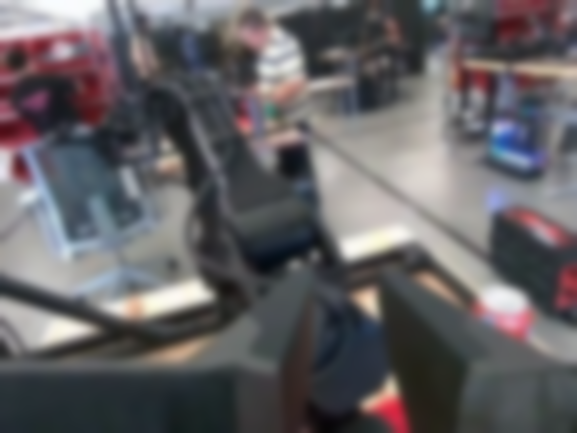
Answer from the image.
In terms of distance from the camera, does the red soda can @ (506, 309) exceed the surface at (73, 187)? Nope.
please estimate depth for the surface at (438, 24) The camera is 5.57 m from the surface at (438, 24).
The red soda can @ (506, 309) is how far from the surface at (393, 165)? Roughly 3.69 m in a straight line.
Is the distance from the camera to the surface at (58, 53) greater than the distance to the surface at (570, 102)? Yep.
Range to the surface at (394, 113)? The surface at (394, 113) sits about 5.79 m away.
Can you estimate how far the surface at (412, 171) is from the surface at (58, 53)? I'd say 3.74 m.
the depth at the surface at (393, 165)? Close to 3.97 m.
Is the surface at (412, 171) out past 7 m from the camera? Nope.
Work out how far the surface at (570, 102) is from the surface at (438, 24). It comes to 3.08 m.
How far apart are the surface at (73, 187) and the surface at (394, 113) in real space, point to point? Around 4.77 m.
